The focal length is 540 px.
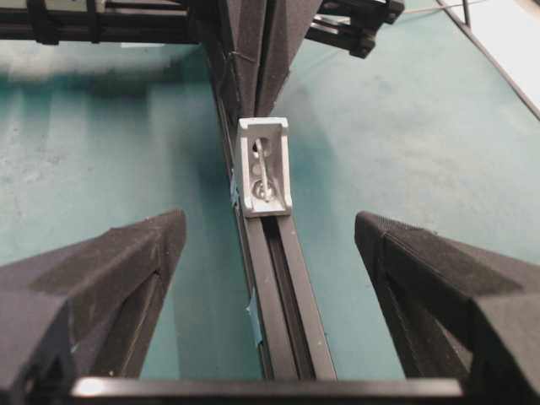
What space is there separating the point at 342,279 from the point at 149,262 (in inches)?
4.77

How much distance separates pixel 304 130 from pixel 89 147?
11.9 centimetres

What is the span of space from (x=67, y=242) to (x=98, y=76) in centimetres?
13.3

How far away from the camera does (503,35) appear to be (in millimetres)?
425

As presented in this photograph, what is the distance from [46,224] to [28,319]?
0.161 m

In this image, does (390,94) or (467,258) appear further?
(390,94)

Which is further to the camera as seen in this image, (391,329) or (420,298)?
(391,329)

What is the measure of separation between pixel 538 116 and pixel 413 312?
0.874 ft

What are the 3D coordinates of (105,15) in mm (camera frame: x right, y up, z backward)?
(-90, 106, -308)

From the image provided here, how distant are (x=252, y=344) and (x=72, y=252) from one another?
0.349ft

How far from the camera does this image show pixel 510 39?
1.383ft

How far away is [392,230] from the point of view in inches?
5.36

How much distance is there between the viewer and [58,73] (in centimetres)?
32.6

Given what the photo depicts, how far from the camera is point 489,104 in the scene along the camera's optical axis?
1.146 ft

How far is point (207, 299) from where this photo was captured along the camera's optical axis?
0.222m

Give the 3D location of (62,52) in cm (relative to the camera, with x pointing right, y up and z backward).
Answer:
(-12.7, 9.4, -34.3)

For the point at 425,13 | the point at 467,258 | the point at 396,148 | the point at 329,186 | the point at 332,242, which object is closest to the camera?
the point at 467,258

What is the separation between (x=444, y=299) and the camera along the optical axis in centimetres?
10.1

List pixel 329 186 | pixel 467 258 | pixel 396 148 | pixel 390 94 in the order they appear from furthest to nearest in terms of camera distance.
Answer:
pixel 390 94
pixel 396 148
pixel 329 186
pixel 467 258

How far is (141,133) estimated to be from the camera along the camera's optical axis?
0.964ft

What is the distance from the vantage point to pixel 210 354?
0.204m

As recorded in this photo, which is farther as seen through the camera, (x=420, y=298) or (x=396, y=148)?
(x=396, y=148)

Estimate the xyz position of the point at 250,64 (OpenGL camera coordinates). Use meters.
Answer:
(-0.004, 0.053, -0.211)
